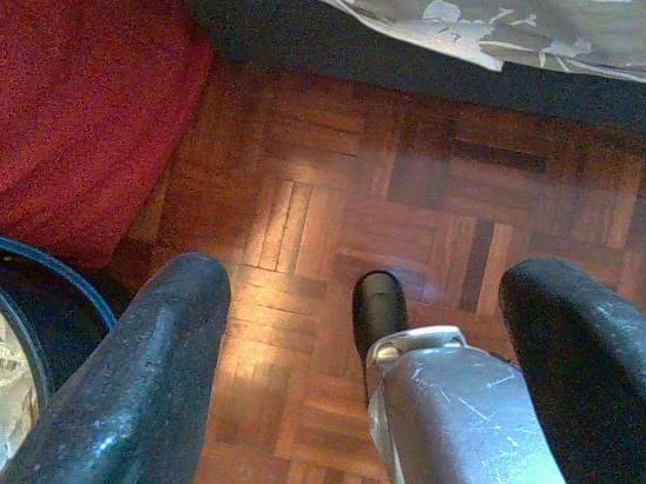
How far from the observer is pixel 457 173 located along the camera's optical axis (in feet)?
2.070

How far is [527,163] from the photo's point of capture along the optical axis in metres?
0.625

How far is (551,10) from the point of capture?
0.364m

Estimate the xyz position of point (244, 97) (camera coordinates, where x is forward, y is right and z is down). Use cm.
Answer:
(64.6, -10.6, -19.6)

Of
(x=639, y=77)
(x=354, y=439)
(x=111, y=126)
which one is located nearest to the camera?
(x=639, y=77)

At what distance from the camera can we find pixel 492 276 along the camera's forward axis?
0.629 metres

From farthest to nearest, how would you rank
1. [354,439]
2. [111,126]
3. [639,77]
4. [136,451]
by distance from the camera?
[354,439], [111,126], [639,77], [136,451]

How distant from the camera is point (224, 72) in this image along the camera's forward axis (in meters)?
0.649

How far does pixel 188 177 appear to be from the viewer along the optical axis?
2.140 ft

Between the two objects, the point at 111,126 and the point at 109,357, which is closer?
the point at 109,357

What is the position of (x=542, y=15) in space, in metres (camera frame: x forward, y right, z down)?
(0.374, 0.175, -0.180)

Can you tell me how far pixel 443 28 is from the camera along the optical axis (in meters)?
0.420

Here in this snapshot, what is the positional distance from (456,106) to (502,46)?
0.205 meters

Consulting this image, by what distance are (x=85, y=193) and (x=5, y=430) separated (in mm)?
239

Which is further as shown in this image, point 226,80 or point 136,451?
point 226,80

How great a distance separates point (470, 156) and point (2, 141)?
52.0 centimetres

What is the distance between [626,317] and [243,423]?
0.643 metres

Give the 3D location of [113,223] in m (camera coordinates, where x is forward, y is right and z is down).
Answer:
(0.563, -0.247, -0.022)

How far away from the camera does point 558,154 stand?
0.624 metres

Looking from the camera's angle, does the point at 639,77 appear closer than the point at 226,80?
Yes

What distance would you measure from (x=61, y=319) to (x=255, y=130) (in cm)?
35.6

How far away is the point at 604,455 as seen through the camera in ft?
0.220

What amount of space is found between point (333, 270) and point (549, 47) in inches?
14.20
